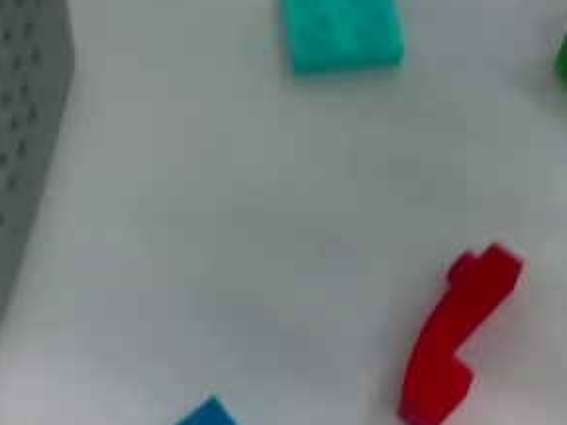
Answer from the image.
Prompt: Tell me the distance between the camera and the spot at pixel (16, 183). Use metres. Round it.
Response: 0.28

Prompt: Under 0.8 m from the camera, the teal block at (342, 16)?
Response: yes

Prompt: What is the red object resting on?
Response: A pale, whitish surface

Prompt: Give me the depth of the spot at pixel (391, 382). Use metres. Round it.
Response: 0.29

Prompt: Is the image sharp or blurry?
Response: Blurry

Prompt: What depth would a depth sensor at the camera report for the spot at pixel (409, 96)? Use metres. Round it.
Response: 0.33

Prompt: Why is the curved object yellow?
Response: It isn't yellow; it's red

